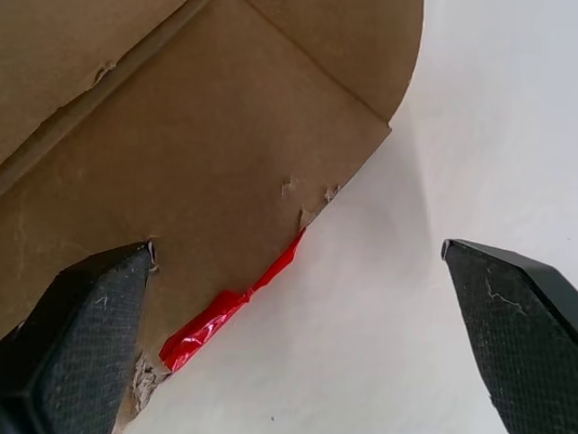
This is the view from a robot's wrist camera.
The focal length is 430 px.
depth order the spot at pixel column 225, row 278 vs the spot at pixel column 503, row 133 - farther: spot at pixel column 503, row 133
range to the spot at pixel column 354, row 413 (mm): 116
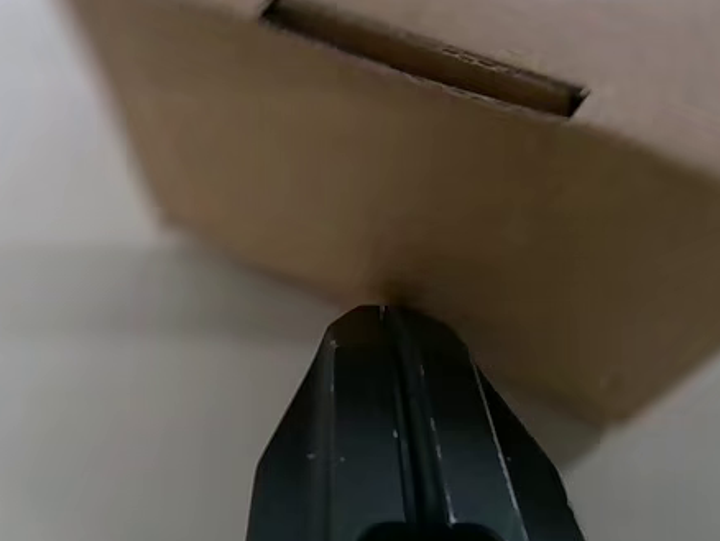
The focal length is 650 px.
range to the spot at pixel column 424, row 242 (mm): 82
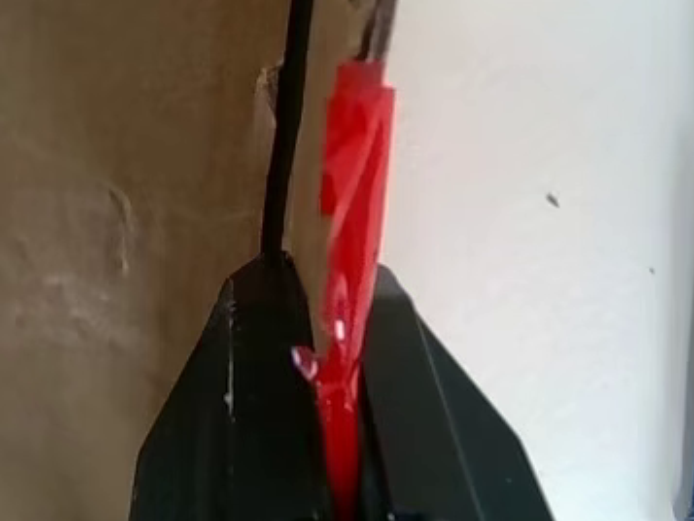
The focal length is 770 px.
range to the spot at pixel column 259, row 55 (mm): 95
